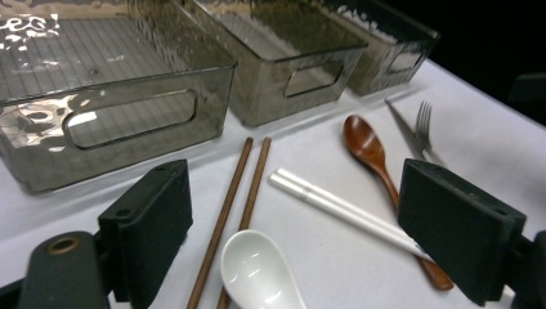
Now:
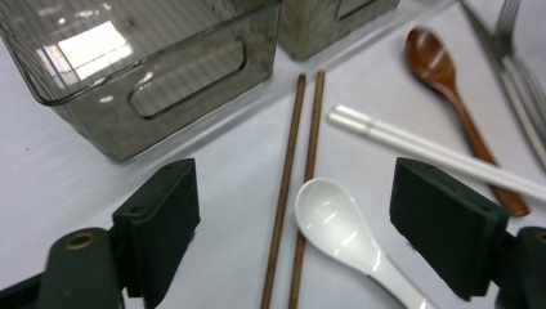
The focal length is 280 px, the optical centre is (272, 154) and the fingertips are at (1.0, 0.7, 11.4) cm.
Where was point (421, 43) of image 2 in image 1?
[355, 126]
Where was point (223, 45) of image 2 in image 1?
[174, 94]
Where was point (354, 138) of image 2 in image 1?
[292, 200]
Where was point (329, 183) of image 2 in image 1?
[260, 236]
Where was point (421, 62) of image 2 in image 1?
[357, 144]
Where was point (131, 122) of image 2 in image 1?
[62, 149]
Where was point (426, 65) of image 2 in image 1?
[360, 145]
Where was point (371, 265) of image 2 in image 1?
out of view
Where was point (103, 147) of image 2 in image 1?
[19, 172]
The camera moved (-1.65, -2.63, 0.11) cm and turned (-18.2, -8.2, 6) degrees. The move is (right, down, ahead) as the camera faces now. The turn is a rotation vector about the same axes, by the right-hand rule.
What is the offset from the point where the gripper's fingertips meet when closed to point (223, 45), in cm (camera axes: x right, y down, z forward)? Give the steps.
Match in image 1: (174, 94)
Lens distortion: small
Corrected for the turn = (174, 94) rotated by (18.2, 8.2, -6) degrees = (197, 6)
Shift in y = 6 - 45 = -39 px
Pixels from centre = 6 - 154 = -148 px
Depth = (focal length * move down - pixels from centre * move ahead) / shift = (280 * (-2.63) - (-148) * 0.11) / (-39) = (-736.4 - (-16.28)) / (-39) = -720.12 / (-39) = 18.5 cm
Right of the camera = (x - centre x) * depth / focal length = (223 - 272) * 18.5 / 280 = -3.2 cm
Down from the camera = (y - centre y) * depth / focal length = (45 - 154) * 18.5 / 280 = -7.2 cm
From the fingertips = (right, down, depth) - fingertips = (-3.2, -7.2, 18.5) - (1.0, 0.7, 11.4) = (-4.2, -7.9, 7.1) cm
Between the fingers? no
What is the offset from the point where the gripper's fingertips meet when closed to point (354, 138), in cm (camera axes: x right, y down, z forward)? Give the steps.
Match in image 1: (292, 200)
Lens distortion: small
Corrected for the turn = (292, 200) rotated by (18.2, 8.2, -6) degrees = (333, 106)
Shift in y = 106 - 138 = -32 px
Pixels from centre = 106 - 154 = -48 px
Depth = (focal length * move down - pixels from centre * move ahead) / shift = (280 * (-2.63) - (-48) * 0.11) / (-32) = (-736.4 - (-5.28)) / (-32) = -731.12 / (-32) = 22.8 cm
Right of the camera = (x - centre x) * depth / focal length = (354 - 272) * 22.8 / 280 = 6.7 cm
Down from the camera = (y - centre y) * depth / focal length = (138 - 154) * 22.8 / 280 = -1.3 cm
From the fingertips = (right, down, depth) - fingertips = (6.7, -1.3, 22.8) - (1.0, 0.7, 11.4) = (5.7, -2.0, 11.4) cm
Between the fingers? no
